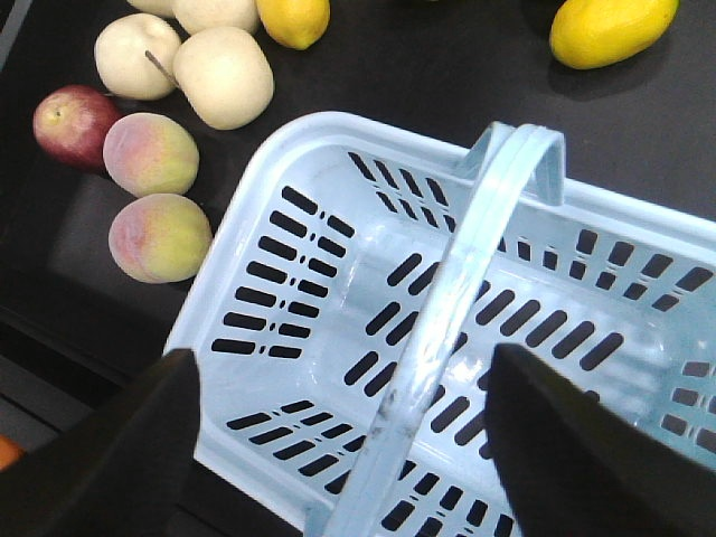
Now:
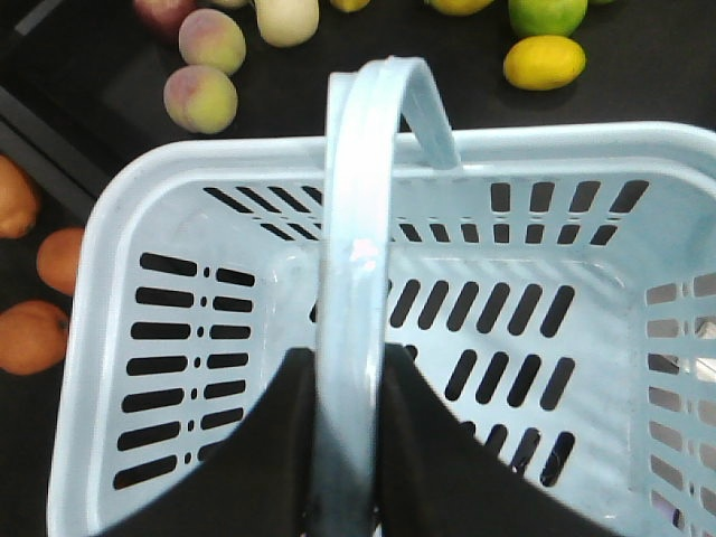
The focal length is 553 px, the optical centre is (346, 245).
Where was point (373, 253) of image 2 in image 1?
moved
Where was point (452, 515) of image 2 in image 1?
on the gripper
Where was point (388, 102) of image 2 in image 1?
moved
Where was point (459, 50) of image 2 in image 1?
[474, 43]
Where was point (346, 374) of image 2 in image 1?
moved
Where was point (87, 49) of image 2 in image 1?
[17, 210]
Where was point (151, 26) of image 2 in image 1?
[70, 163]
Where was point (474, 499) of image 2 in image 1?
on the gripper
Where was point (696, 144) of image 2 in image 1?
out of view
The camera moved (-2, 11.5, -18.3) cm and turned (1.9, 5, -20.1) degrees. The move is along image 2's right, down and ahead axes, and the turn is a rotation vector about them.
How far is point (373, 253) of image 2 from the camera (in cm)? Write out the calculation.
In image 1: it moved, so can't triangulate
Depth ≈ 11.0 cm
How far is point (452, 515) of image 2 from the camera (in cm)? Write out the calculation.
In image 1: it moves with the camera, so can't triangulate
Depth ≈ 6.3 cm
